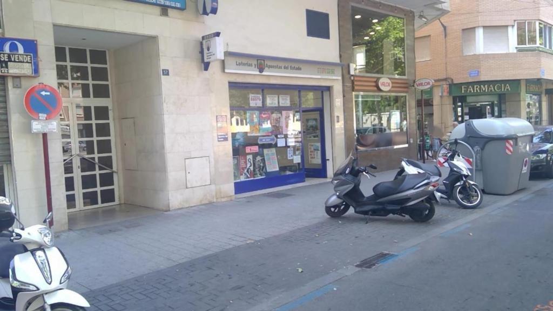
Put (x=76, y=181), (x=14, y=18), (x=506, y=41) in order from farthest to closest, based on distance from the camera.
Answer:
1. (x=506, y=41)
2. (x=76, y=181)
3. (x=14, y=18)

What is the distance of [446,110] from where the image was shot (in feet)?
83.7

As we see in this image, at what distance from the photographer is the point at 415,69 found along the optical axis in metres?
17.5

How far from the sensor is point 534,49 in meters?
23.8

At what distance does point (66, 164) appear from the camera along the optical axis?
1006 cm

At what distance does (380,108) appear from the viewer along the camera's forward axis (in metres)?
16.1

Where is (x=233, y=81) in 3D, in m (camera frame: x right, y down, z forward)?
(-1.10, -1.87, 11.41)

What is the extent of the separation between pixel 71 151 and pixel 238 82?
4309mm

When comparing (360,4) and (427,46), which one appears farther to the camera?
(427,46)

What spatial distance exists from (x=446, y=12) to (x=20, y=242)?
1716cm

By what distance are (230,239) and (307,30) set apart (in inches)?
305

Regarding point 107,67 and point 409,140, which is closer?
point 107,67

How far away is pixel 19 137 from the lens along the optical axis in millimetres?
7789

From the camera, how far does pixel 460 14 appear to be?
79.0 feet

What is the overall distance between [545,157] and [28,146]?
13.1 metres

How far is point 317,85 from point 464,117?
16.0 metres

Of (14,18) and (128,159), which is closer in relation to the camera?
(14,18)

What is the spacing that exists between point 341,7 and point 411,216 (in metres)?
8.39

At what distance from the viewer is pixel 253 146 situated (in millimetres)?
12312

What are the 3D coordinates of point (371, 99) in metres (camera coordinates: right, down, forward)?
(3.32, -1.97, 15.74)

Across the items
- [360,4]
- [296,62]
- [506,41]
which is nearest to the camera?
[296,62]

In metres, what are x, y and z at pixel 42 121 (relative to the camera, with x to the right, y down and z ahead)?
(-3.93, -0.57, 7.59)

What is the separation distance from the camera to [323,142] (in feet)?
47.4
